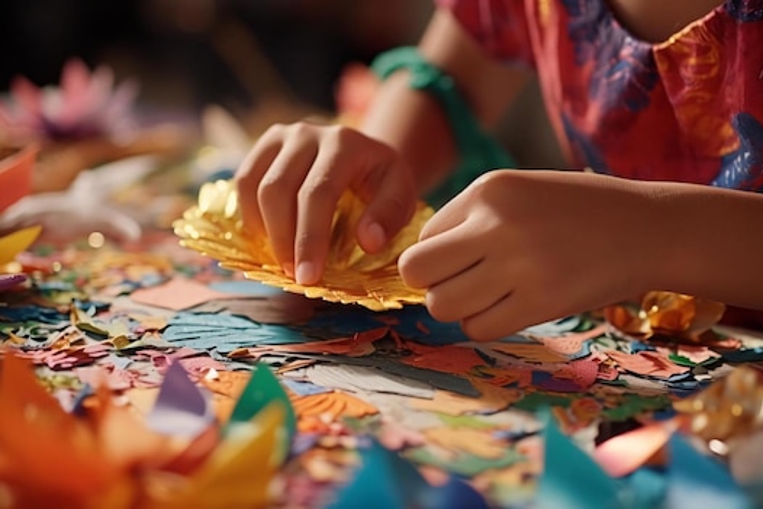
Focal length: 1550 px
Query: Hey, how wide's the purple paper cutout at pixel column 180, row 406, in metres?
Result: about 0.024 m
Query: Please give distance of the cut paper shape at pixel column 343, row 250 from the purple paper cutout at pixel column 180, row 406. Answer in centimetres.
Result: about 15.2 cm
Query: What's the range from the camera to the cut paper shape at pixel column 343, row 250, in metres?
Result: about 0.642 m
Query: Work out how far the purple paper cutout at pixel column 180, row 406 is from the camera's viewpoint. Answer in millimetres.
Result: about 505 mm
